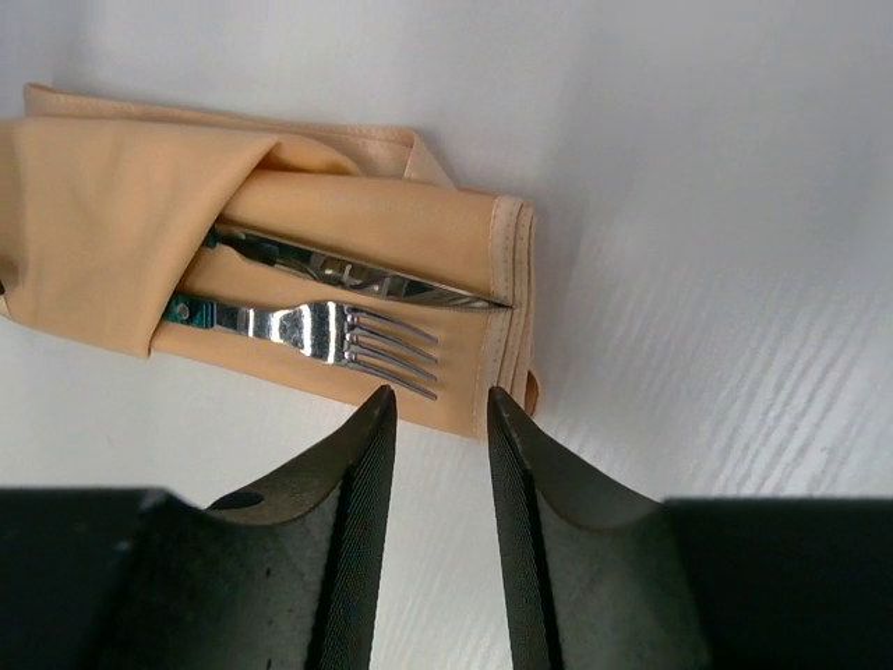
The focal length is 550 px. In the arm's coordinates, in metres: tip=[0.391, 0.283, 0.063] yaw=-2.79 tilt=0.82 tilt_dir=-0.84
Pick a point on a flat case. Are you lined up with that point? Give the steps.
Flat case: pixel (378, 225)
Where the gripper would land if it went straight down: (471, 381)
Offset right in the image ≈ -0.032 m
Offset up in the image ≈ 0.049 m
Image right, in the arm's axes = (cos(yaw), sin(yaw)) = (cos(-2.79), sin(-2.79)) = (-0.939, -0.344)
Image up, in the arm's axes = (-sin(yaw), cos(yaw)) = (0.344, -0.939)
Move = offset right × image right + offset up × image up = -0.032 × (-0.939, -0.344) + 0.049 × (0.344, -0.939) = (0.047, -0.035) m
Target = tip + move = (0.391, 0.283) + (0.047, -0.035) = (0.438, 0.248) m
Length of the move = √(0.047² + (-0.035)²) = 0.059 m
Lined up (within 0.02 m)? 0.059 ≥ 0.02, so no
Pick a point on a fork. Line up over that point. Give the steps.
Fork: pixel (323, 331)
Where the gripper would land if it went straight down: (471, 381)
Offset right in the image ≈ -0.057 m
Offset up in the image ≈ 0.012 m
Image right, in the arm's axes = (cos(yaw), sin(yaw)) = (cos(-2.79), sin(-2.79)) = (-0.939, -0.344)
Image up, in the arm's axes = (-sin(yaw), cos(yaw)) = (0.344, -0.939)
Move = offset right × image right + offset up × image up = -0.057 × (-0.939, -0.344) + 0.012 × (0.344, -0.939) = (0.058, 0.008) m
Target = tip + move = (0.391, 0.283) + (0.058, 0.008) = (0.449, 0.291) m
Length of the move = √(0.058² + 0.008²) = 0.059 m
Already lined up (within 0.02 m)? 0.059 ≥ 0.02, so no
